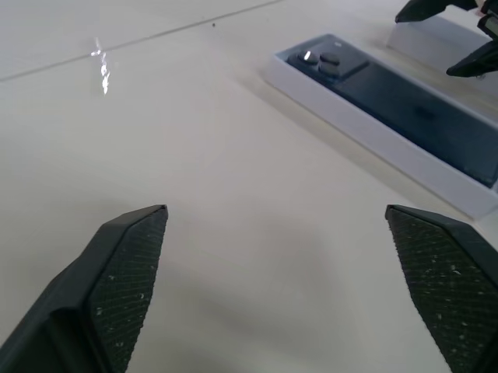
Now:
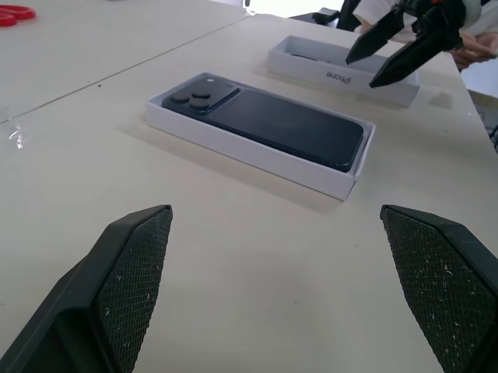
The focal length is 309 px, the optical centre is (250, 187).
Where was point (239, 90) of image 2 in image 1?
[368, 63]
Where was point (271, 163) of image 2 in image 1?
[400, 157]
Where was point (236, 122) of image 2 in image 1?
[371, 101]
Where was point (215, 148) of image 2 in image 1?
[337, 124]
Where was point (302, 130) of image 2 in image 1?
[441, 127]
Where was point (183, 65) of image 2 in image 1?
[297, 19]
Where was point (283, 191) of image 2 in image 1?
[408, 192]
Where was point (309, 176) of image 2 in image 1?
[443, 183]
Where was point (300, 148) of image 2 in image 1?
[442, 150]
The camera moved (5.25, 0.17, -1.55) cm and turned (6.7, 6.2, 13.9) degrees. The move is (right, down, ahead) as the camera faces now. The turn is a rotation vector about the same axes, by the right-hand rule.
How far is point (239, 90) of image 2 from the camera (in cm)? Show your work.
Match in image 1: (368, 63)
Lens distortion: small
Without the rotation = (368, 63) rotated by (-6.7, -6.2, -13.9) degrees = (301, 87)
Disparity in x = 301 − 239 = 62 px
Pixels from centre = 301 − 250 = 51 px
Depth = (focal length × move right − pixels from centre × move ahead) / disparity = (309 × 5.25 − 51 × (-1.55)) / 62 = (1622.25 − (-79.05)) / 62 = 1701.3 / 62 = 27.4 cm
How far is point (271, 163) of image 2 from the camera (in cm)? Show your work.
Match in image 1: (400, 157)
Lens distortion: small
Without the rotation = (400, 157) rotated by (-6.7, -6.2, -13.9) degrees = (353, 164)
Disparity in x = 353 − 271 = 82 px
Pixels from centre = 353 − 250 = 103 px
Depth = (focal length × move right − pixels from centre × move ahead) / disparity = (309 × 5.25 − 103 × (-1.55)) / 82 = (1622.25 − (-159.65)) / 82 = 1781.9 / 82 = 21.7 cm
